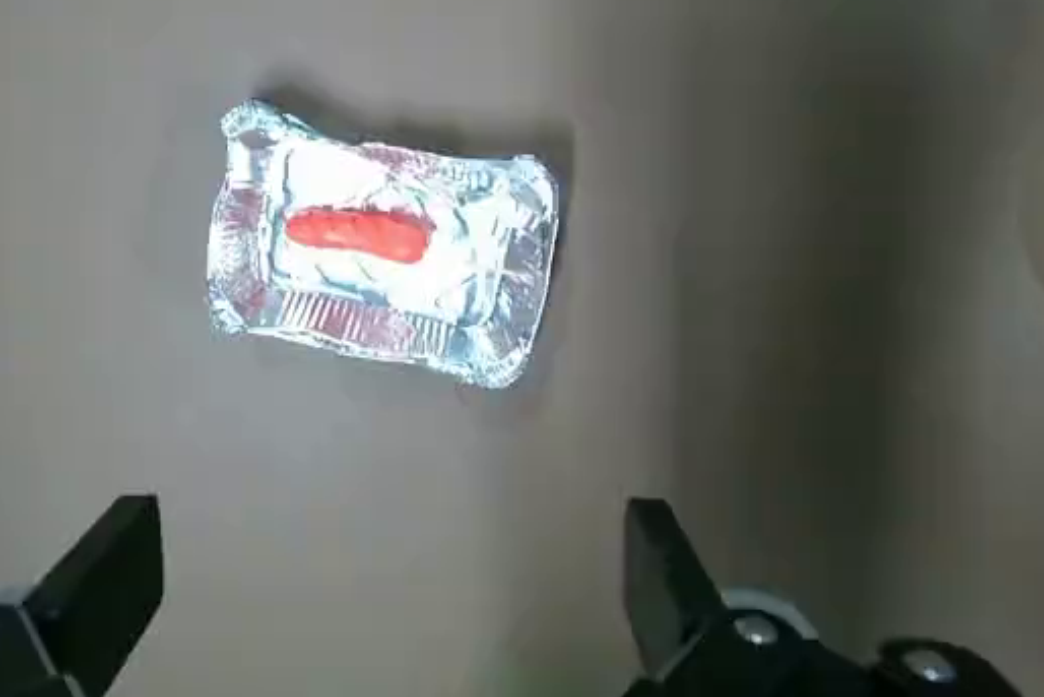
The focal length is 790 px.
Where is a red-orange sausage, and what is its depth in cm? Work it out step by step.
Location: (388, 234)
Opposite edges: (289, 217), (427, 242)
Size in the image = sqrt((427 - 289)**2 + (242 - 217)**2) = 140 px
True size ~ 9.4 cm
Depth = focal length * true size / size in the image = 790 * 9.4 / 140 = 53.0 cm
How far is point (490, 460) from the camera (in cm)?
59.2
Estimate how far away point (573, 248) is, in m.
0.55
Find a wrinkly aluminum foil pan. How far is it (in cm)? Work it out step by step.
Location: (458, 313)
Opposite edges: (214, 212), (549, 280)
Size in the image = sqrt((549 - 214)**2 + (280 - 212)**2) = 342 px
True size ~ 22.0 cm
Depth = focal length * true size / size in the image = 790 * 22.0 / 342 = 50.8 cm
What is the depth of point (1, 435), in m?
0.60
